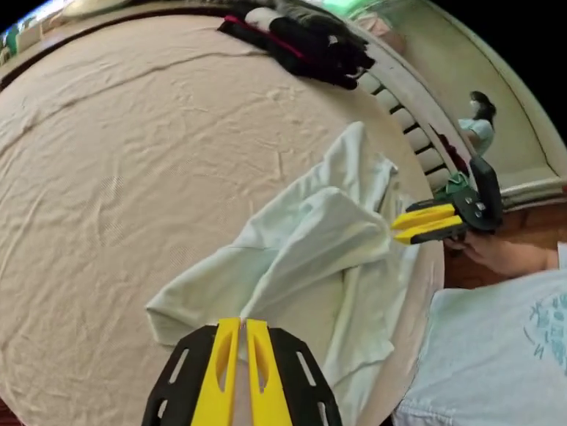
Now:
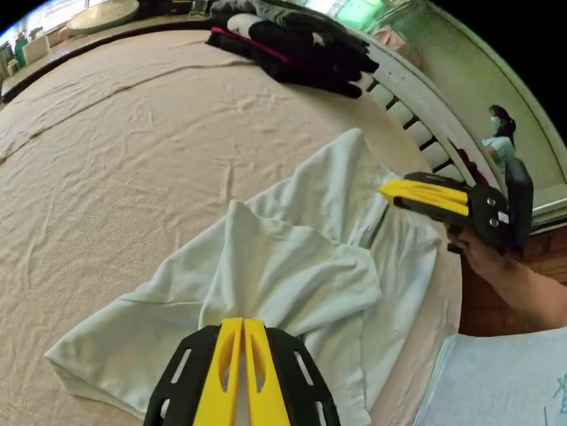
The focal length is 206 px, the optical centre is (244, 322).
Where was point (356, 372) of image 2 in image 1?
[378, 312]
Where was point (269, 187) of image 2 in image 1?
[309, 170]
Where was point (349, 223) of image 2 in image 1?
[363, 198]
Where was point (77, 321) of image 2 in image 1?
[168, 273]
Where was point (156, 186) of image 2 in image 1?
[224, 161]
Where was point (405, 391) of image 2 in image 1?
[410, 332]
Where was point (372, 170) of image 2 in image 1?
[373, 157]
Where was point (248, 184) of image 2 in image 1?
[292, 167]
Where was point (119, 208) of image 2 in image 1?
[195, 176]
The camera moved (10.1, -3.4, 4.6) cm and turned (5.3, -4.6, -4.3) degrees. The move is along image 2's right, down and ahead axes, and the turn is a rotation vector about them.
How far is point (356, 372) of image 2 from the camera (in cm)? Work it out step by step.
Same point in image 1: (378, 312)
Lens distortion: too large to triangulate
Depth by eye ≈ 21.7 cm
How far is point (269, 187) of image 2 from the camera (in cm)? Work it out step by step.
Same point in image 1: (309, 170)
Lens distortion: too large to triangulate
Depth by eye ≈ 21.3 cm
